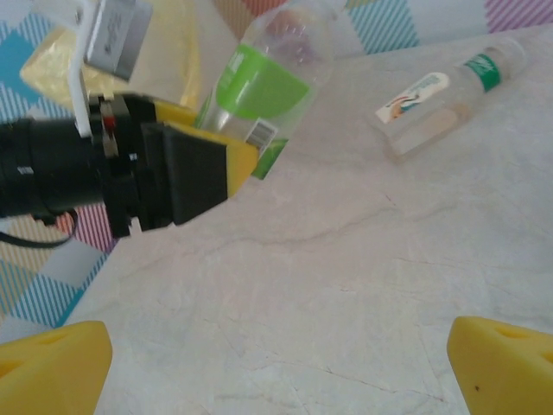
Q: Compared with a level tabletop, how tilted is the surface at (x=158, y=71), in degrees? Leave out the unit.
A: 84
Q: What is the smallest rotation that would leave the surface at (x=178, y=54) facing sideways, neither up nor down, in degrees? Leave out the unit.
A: 8
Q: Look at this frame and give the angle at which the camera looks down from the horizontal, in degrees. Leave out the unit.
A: 42
